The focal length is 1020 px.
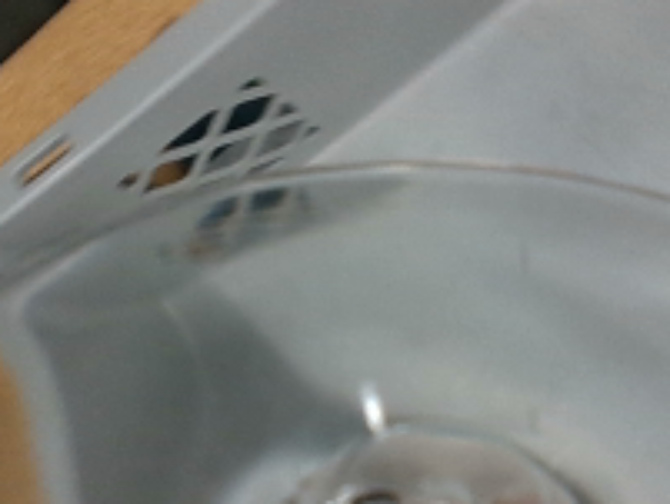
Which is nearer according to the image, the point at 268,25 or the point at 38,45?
the point at 268,25

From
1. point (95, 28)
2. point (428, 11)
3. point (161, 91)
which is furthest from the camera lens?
point (95, 28)

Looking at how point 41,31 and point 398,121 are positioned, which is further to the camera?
point 41,31

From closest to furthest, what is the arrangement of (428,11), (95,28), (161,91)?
1. (161,91)
2. (428,11)
3. (95,28)

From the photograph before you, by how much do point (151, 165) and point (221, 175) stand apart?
43 millimetres

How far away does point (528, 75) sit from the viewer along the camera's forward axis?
1.306ft

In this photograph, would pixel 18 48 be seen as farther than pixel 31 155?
Yes

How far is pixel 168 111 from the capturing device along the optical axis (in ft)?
1.05

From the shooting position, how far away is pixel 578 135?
0.39m

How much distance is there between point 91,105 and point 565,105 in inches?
7.11

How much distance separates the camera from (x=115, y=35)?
49.8 cm

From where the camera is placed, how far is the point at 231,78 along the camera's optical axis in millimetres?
326

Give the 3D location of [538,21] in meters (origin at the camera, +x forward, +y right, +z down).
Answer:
(0.399, 0.078, -0.088)

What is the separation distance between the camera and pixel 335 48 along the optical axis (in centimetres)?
35.1

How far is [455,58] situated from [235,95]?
4.29 inches

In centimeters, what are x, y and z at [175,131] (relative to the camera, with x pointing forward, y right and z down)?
(33.3, -5.2, -3.9)

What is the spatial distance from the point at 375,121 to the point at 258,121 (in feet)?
0.22

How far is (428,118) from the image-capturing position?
406 millimetres

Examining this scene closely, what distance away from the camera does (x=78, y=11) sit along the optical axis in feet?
1.65

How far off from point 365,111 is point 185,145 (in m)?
0.09

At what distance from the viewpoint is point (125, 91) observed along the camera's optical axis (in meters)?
0.31

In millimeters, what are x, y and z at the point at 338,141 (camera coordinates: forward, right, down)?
(414, 1, -44)

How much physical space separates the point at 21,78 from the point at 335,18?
0.23m
